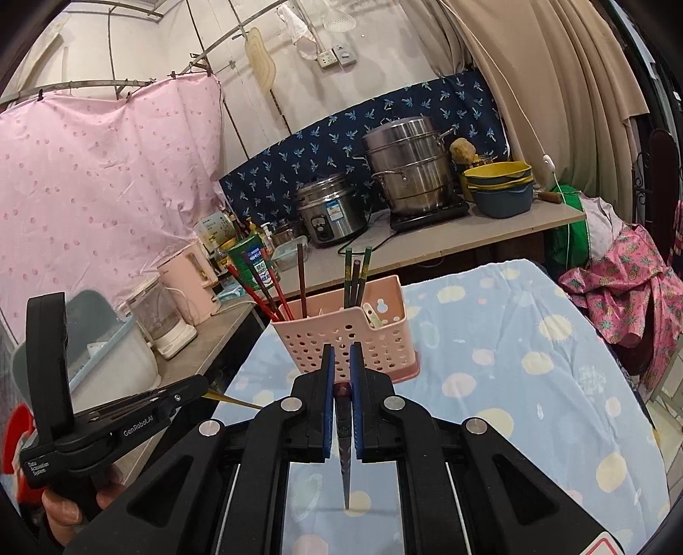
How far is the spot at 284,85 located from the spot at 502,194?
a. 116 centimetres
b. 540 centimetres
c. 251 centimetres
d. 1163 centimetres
a. 116 centimetres

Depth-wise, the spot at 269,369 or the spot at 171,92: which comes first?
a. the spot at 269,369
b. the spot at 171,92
a. the spot at 269,369

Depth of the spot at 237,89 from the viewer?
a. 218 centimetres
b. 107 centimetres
b. 107 centimetres

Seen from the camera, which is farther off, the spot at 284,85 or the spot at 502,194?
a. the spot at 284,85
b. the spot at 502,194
a. the spot at 284,85

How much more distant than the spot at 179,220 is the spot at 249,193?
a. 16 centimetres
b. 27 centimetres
b. 27 centimetres

